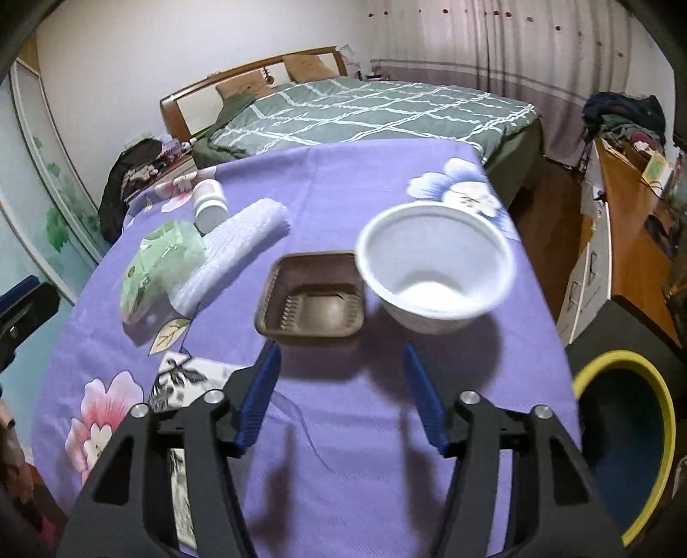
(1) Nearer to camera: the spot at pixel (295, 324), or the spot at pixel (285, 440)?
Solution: the spot at pixel (285, 440)
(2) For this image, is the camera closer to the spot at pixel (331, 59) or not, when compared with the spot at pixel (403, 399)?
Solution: no
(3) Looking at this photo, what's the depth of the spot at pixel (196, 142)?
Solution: 64.2 inches
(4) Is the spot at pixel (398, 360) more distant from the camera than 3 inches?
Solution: yes
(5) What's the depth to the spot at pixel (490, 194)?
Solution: 9.7 inches
